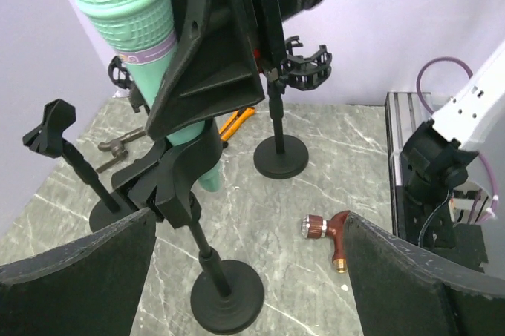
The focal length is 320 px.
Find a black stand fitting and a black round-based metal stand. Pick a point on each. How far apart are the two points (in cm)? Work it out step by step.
Black stand fitting: pixel (281, 153), depth ≈ 63.4 cm
Black round-based metal stand: pixel (224, 314), depth ≈ 45.0 cm
Gap in the image plane ≈ 25.9 cm
Depth gap = 63.4 - 45.0 = 18.4 cm
Total distance = √(gap in the image plane² + depth gap²) = √(25.9² + 18.4²) = 31.8 cm
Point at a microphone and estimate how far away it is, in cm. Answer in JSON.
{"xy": [132, 22], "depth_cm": 16.1}
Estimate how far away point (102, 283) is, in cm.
9.9
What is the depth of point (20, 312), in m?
0.07
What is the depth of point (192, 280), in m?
0.51
